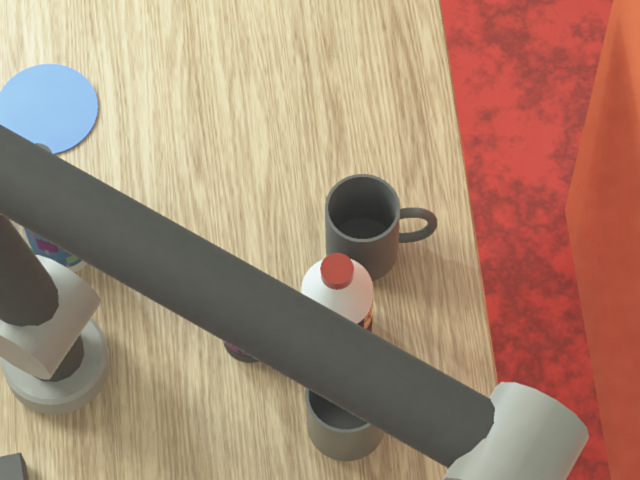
Operator: In this image, is the coaster @ <49, 106> over 1.2 meters away from the camera?
1: No
2: Yes
Robot: 2
Operator: In this image, is point <628, 159> over 4 meters away from the camera?
1: Yes
2: No
Robot: 2
Operator: In this image, is the mug @ <368, 218> over 0.81 meters away from the camera?
1: No
2: Yes
Robot: 2
Operator: In this image, is point <72, 147> over 1 meter away from the camera?
1: Yes
2: No
Robot: 1
Operator: In this image, is point <45, 343> over 4.3 meters away from the camera?
1: Yes
2: No
Robot: 2
Operator: In this image, is point <13, 166> over 0.7 meters away from the camera?
1: Yes
2: No
Robot: 1
Operator: How far does the camera sit from point <236, 71>?
1: 0.92 meters
2: 1.38 meters
3: 2.05 meters
4: 0.62 meters
Robot: 3
Operator: Between the mug @ <368, 218> and the coaster @ <49, 106>, what's the distance?
1: 0.34 meters
2: 0.08 meters
3: 0.16 meters
4: 0.73 meters
Robot: 1
